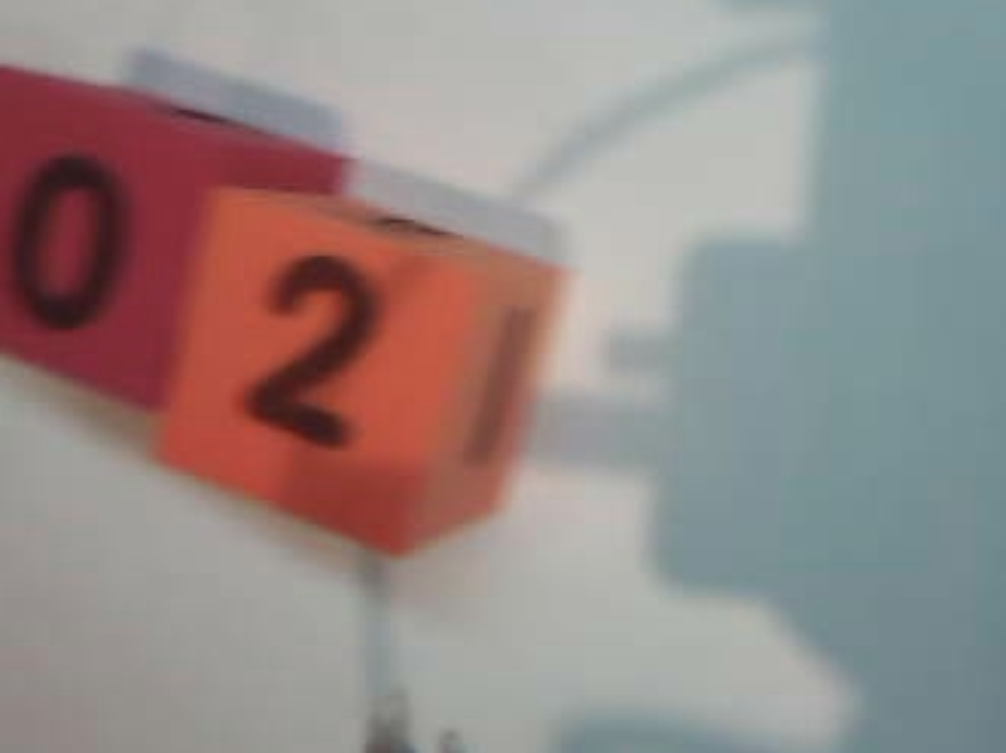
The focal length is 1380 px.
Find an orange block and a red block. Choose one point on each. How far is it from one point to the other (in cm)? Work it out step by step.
Orange block: pixel (364, 346), depth ≈ 22.6 cm
Red block: pixel (86, 187), depth ≈ 24.8 cm
Offset in the image plane ≈ 5.9 cm
Depth offset = 24.8 - 22.6 = 2.2 cm
Total distance = sqrt(offset in the image plane^2 + depth offset^2) = sqrt(5.9^2 + 2.2^2) = 6.3 cm
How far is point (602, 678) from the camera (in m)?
0.272
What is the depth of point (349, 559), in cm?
28.8
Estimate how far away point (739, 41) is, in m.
0.265
